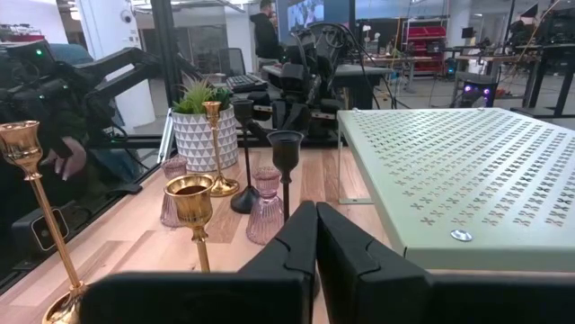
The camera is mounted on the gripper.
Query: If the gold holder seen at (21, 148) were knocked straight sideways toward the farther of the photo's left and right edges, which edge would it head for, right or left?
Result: Right
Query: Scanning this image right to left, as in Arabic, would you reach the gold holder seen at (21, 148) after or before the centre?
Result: After
